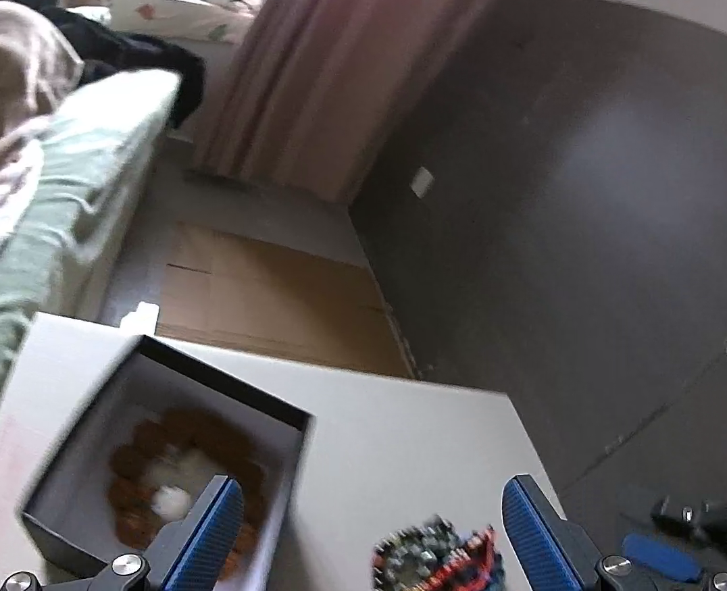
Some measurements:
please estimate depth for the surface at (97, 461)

17 cm

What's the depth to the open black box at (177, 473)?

18 cm

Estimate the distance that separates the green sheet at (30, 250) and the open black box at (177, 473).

26 cm

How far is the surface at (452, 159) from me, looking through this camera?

123 cm

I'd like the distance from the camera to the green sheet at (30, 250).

28 cm

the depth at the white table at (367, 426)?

30 cm

